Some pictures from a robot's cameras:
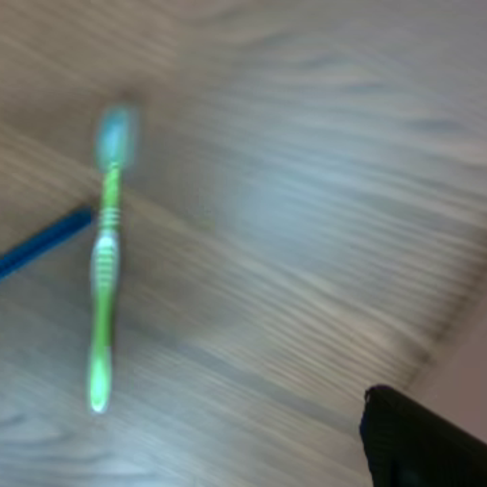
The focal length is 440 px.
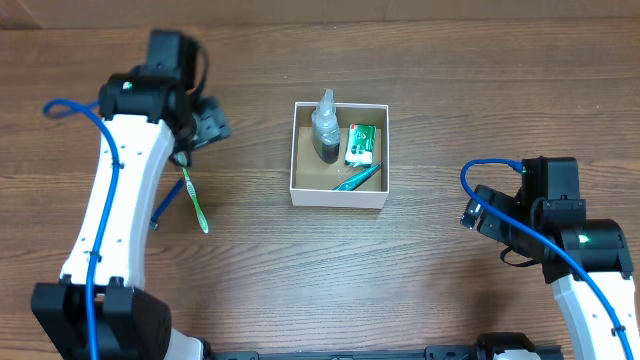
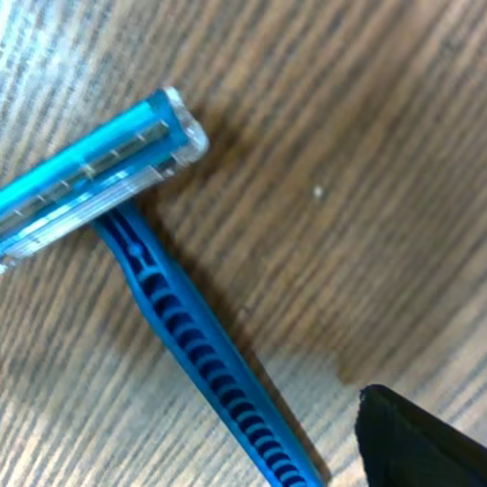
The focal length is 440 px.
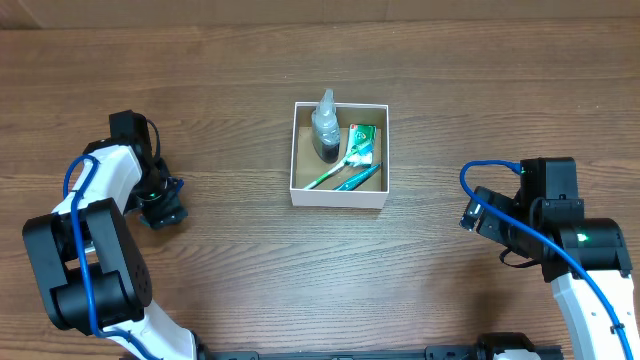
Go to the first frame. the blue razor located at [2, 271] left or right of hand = left
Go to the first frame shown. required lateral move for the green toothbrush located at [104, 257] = left
